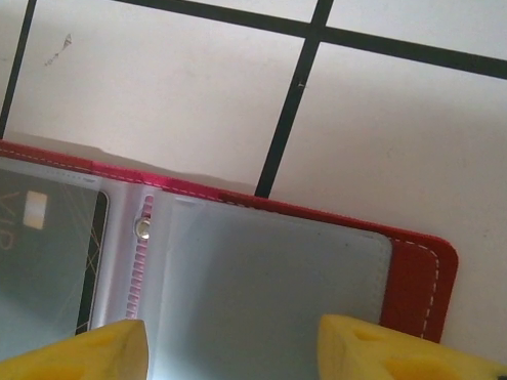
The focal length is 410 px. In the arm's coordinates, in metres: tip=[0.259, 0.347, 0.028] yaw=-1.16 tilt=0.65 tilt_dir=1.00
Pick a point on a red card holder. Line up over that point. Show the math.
Red card holder: at (423, 259)
Going straight down, the gripper lands at: (247, 326)
Offset right in the picture ≈ 0.042 m
Offset up in the picture ≈ 0.018 m
Picture right, in the arm's axes = (cos(yaw), sin(yaw)) = (cos(-1.16), sin(-1.16)) = (0.399, -0.917)
Picture up, in the arm's axes = (-sin(yaw), cos(yaw)) = (0.917, 0.399)
Move = offset right × picture right + offset up × picture up = 0.042 × (0.399, -0.917) + 0.018 × (0.917, 0.399) = (0.033, -0.031) m
Goal = tip + move = (0.259, 0.347) + (0.033, -0.031) = (0.292, 0.316) m
Distance to move = √(0.033² + (-0.031)²) = 0.045 m
Already lined up (within 0.02 m)? 0.045 ≥ 0.02, so no
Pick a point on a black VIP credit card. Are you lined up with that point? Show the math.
Black VIP credit card: at (36, 231)
Going straight down, the gripper lands at: (247, 326)
Offset right in the picture ≈ -0.067 m
Offset up in the picture ≈ 0.025 m
Picture right, in the arm's axes = (cos(yaw), sin(yaw)) = (cos(-1.16), sin(-1.16)) = (0.399, -0.917)
Picture up, in the arm's axes = (-sin(yaw), cos(yaw)) = (0.917, 0.399)
Move = offset right × picture right + offset up × picture up = -0.067 × (0.399, -0.917) + 0.025 × (0.917, 0.399) = (-0.004, 0.071) m
Goal = tip + move = (0.259, 0.347) + (-0.004, 0.071) = (0.255, 0.418) m
Distance to move = √((-0.004)² + 0.071²) = 0.071 m
Lined up (within 0.02 m)? 0.071 ≥ 0.02, so no
